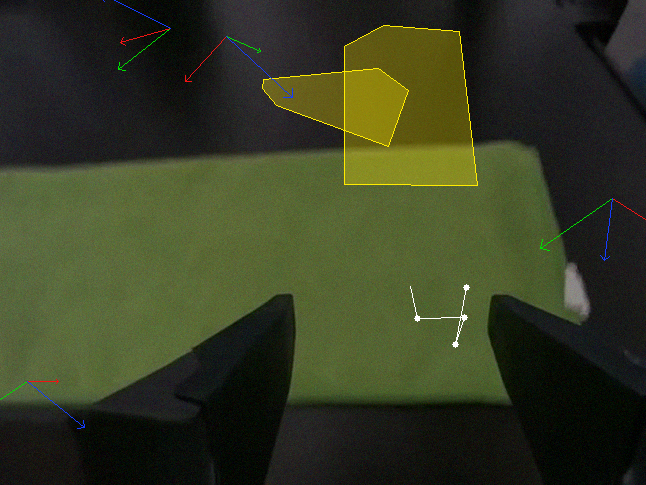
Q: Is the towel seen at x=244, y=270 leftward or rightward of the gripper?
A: left
